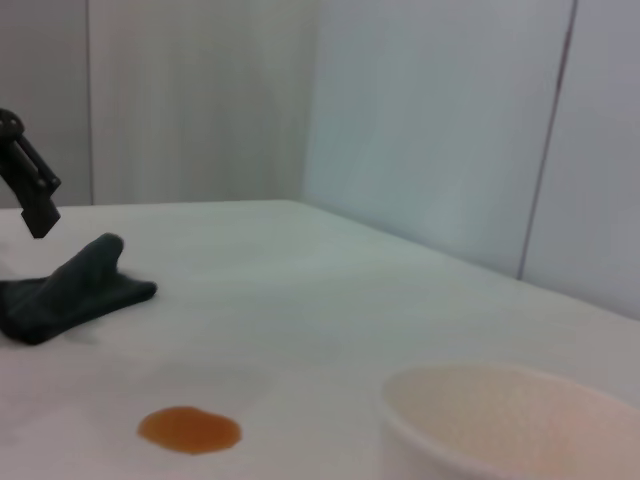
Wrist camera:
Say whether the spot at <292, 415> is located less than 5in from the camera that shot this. No.
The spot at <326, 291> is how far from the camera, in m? 0.494m.
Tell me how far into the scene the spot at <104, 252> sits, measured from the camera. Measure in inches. 17.3in.
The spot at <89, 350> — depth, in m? 0.365m.
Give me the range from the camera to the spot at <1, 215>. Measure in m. 0.635m.
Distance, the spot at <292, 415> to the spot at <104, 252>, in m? 0.208m.
